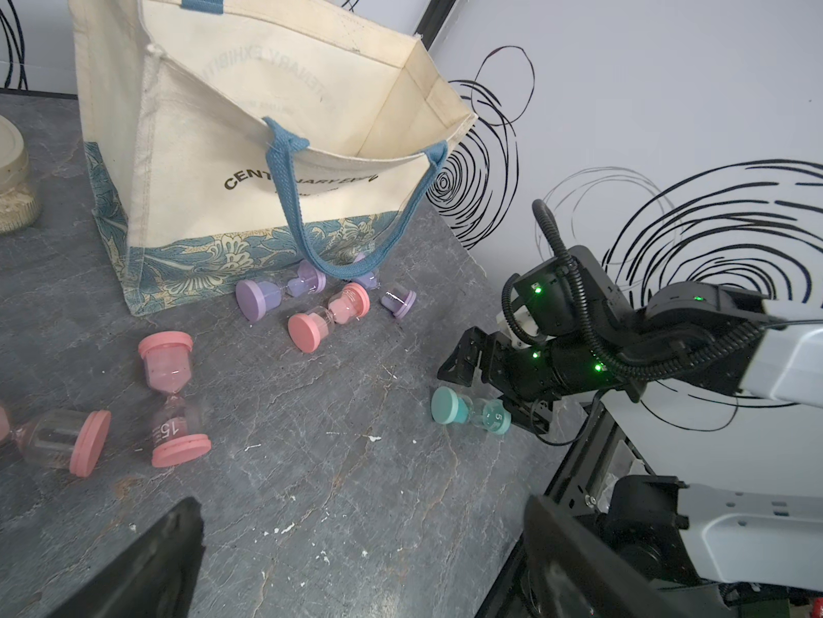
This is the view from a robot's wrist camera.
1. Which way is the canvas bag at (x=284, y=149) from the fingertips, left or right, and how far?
Left 2.0 in
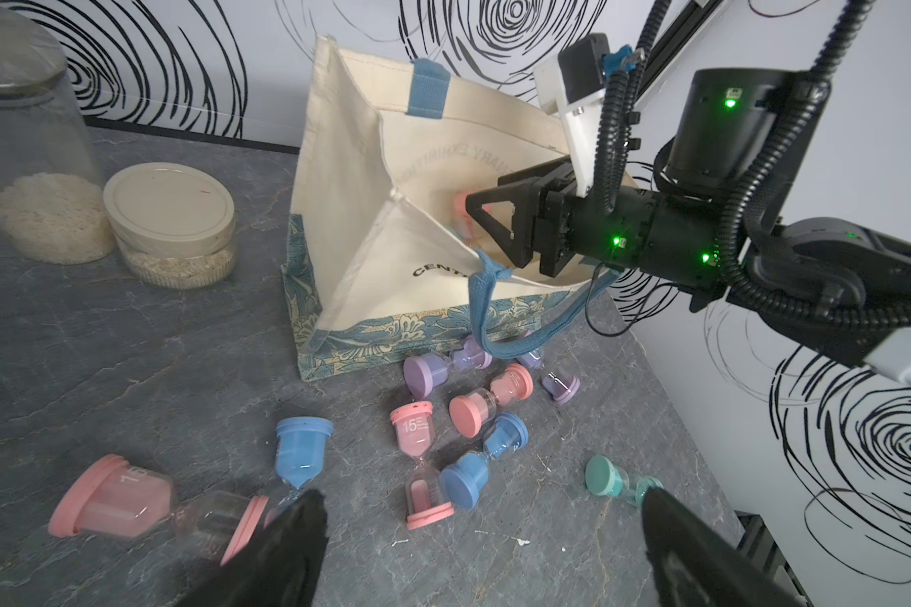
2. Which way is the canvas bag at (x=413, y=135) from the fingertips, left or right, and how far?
Left 2.4 in
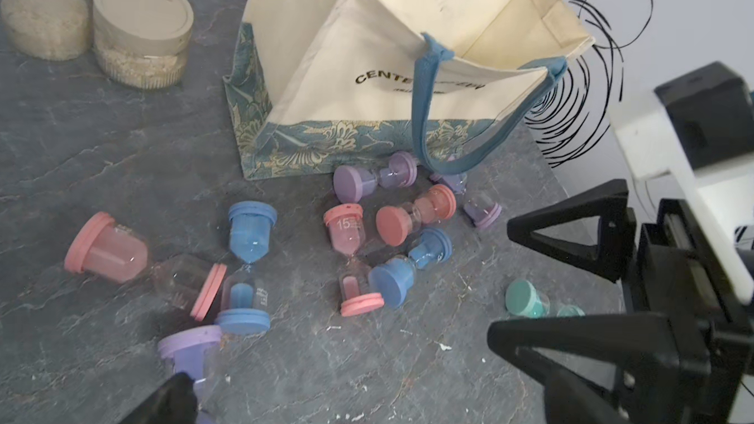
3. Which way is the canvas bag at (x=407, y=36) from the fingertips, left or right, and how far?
Right 1.1 in
